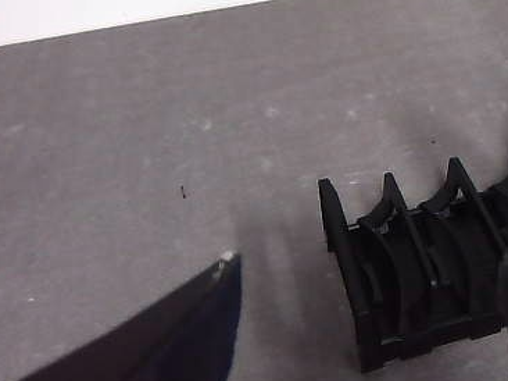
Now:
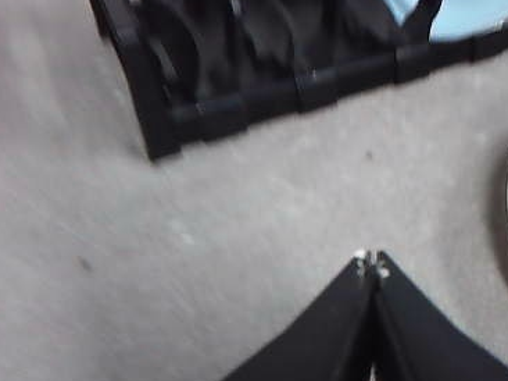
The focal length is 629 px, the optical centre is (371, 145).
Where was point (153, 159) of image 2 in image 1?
[365, 371]
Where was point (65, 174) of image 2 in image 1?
[306, 377]
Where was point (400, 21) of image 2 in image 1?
out of view
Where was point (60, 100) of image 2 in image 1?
[302, 309]
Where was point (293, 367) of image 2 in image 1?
on the gripper
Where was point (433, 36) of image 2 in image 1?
out of view
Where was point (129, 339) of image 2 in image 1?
out of view
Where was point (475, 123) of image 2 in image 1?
out of view
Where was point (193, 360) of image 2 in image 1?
out of view
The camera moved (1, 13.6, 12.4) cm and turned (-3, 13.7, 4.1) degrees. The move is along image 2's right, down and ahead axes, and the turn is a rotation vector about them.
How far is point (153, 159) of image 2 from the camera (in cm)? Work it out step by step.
In image 1: (365, 371)
Lens distortion: small
With the camera's turn undone = (365, 371) rotated by (3, -13.7, -4.1) degrees = (228, 345)
Parallax in y = 345 - 159 = 186 px
Pixels from centre = 345 - 145 = 200 px
Depth = (focal length * move down - pixels from centre * move ahead) / parallax = (629 * 13.6 - 200 * 12.4) / 186 = (8554.4 - 2480) / 186 = 6074.4 / 186 = 32.7 cm
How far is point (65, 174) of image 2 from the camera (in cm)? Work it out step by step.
In image 1: (306, 377)
Lens distortion: small
With the camera's turn undone = (306, 377) rotated by (3, -13.7, -4.1) degrees = (167, 361)
Parallax in y = 361 - 174 = 187 px
Pixels from centre = 361 - 145 = 216 px
Depth = (focal length * move down - pixels from centre * move ahead) / parallax = (629 * 13.6 - 216 * 12.4) / 187 = (8554.4 - 2678.4) / 187 = 5876 / 187 = 31.4 cm
